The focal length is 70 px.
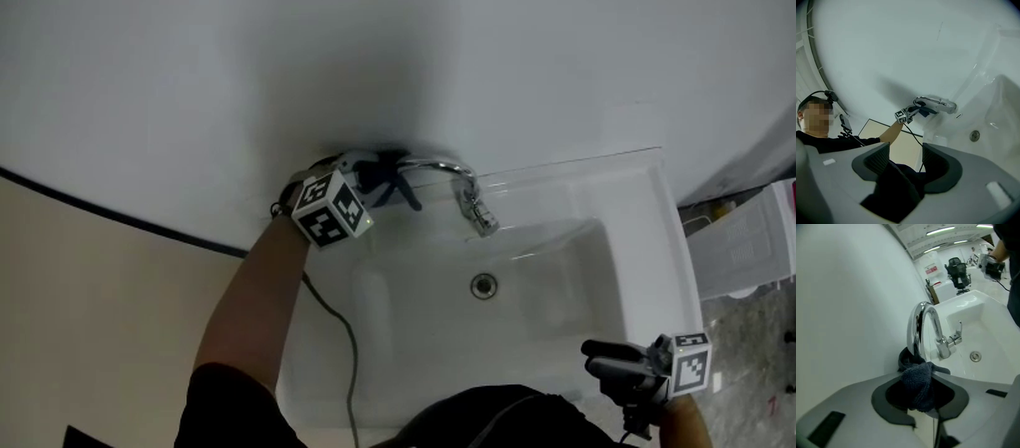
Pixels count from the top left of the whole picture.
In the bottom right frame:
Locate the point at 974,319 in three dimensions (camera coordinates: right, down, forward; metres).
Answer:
(0.505, -0.133, 0.406)

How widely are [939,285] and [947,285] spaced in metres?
0.106

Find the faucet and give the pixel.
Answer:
[944,348]

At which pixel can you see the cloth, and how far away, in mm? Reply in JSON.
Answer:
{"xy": [917, 380], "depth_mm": 78}

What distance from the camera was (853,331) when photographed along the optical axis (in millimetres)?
91

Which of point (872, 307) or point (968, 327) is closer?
point (872, 307)

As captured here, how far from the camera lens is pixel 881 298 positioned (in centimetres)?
16.3

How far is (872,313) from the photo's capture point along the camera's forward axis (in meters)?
0.131

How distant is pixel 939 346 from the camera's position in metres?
0.250

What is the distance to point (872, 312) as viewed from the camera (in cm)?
13.2

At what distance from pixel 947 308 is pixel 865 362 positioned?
2.112ft

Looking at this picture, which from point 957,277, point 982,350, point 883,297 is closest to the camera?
point 883,297

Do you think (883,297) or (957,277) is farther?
(957,277)

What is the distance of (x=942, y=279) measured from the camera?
30.23 inches

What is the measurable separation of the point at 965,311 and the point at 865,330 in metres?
0.617

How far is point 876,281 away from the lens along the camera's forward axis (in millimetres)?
158

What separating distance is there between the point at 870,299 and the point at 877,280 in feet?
0.266

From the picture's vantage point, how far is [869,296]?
5.15 inches

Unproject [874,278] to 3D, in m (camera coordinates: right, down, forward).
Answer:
(-0.091, -0.147, 0.153)
